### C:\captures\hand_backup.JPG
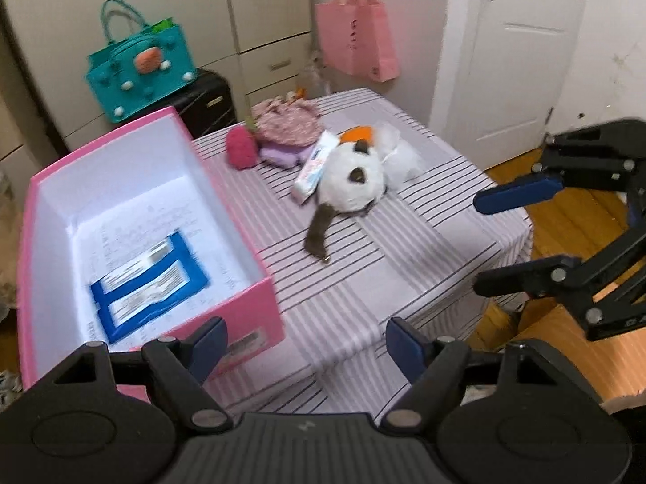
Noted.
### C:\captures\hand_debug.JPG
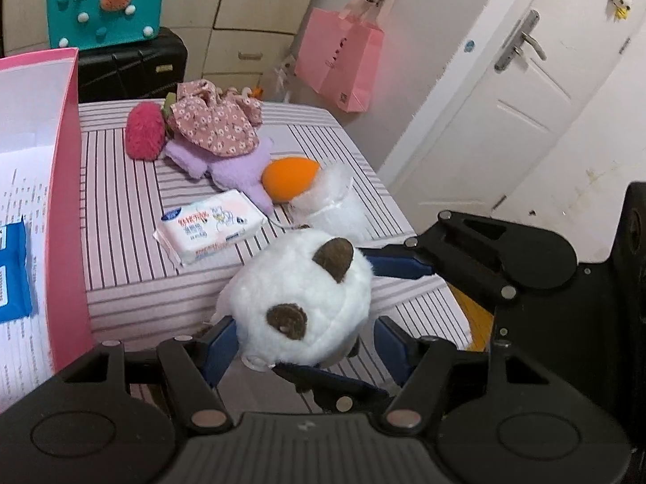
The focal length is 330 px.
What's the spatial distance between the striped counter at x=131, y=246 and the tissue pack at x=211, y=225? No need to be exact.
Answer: 3 inches
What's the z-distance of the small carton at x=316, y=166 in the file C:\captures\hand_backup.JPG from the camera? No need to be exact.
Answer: 14 inches
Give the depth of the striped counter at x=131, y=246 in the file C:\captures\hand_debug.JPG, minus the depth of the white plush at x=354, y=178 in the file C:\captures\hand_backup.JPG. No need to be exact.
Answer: -4 inches
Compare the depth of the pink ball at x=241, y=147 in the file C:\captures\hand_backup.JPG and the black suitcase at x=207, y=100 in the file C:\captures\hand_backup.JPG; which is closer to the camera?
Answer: The pink ball
